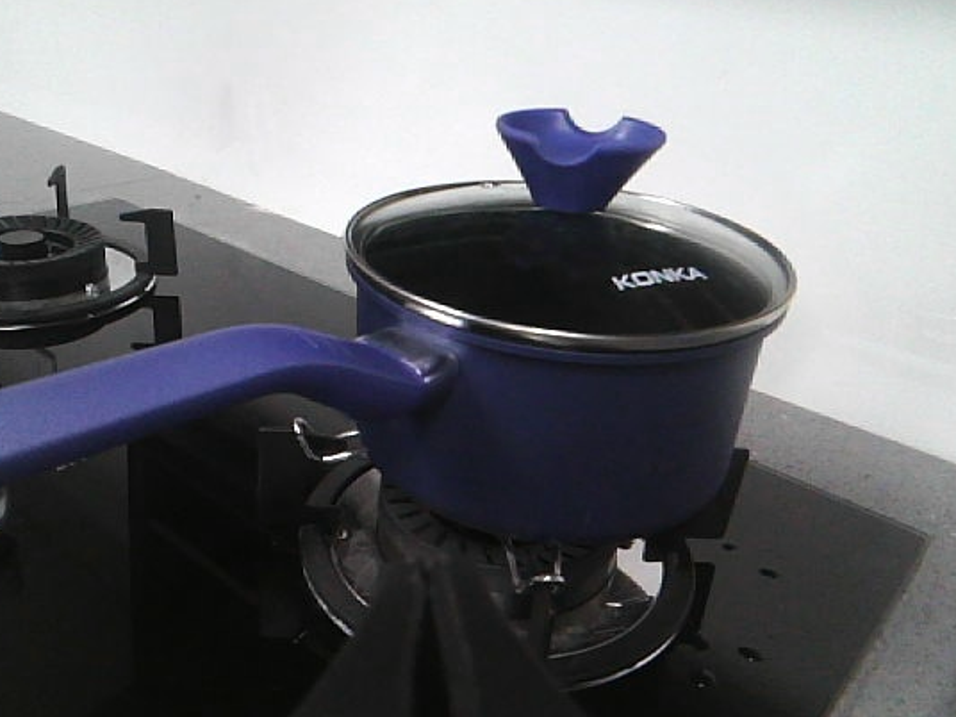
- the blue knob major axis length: 4.8 centimeters
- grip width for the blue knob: 3.2 centimeters
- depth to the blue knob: 31.5 centimeters
